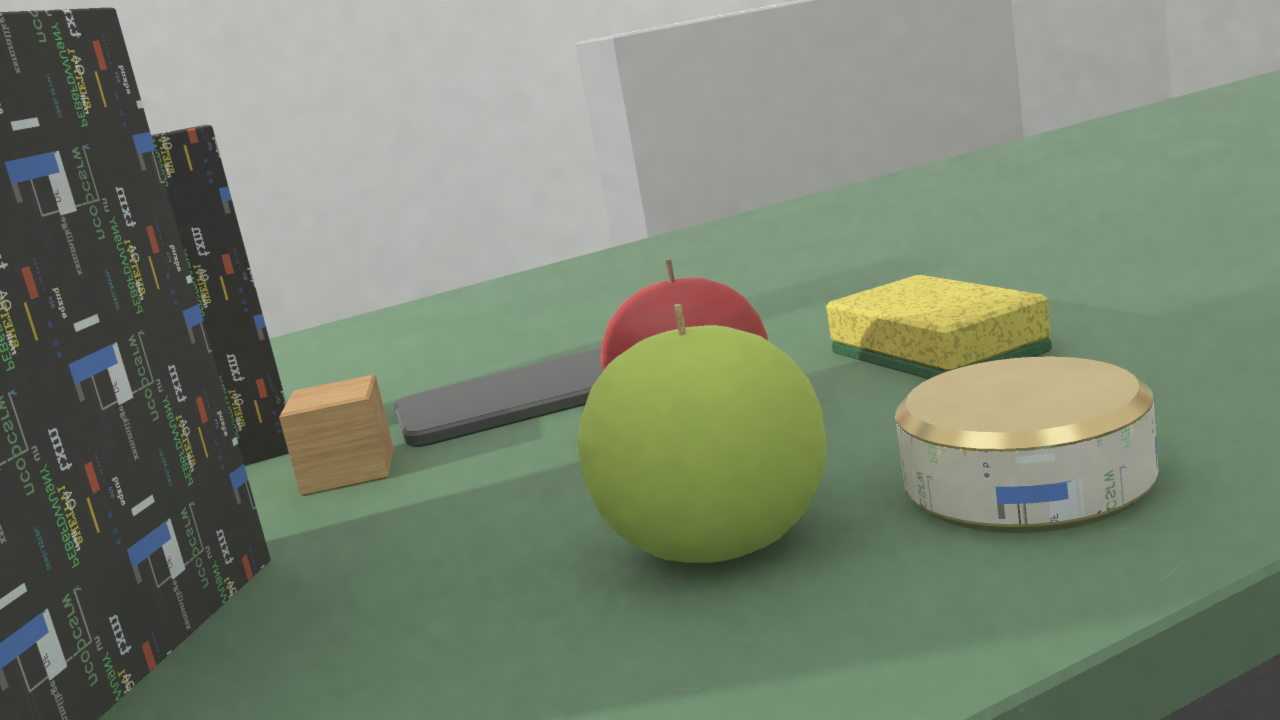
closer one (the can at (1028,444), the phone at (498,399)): the can
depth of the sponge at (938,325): 21 inches
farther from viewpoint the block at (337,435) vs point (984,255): point (984,255)
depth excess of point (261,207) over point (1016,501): 93 inches
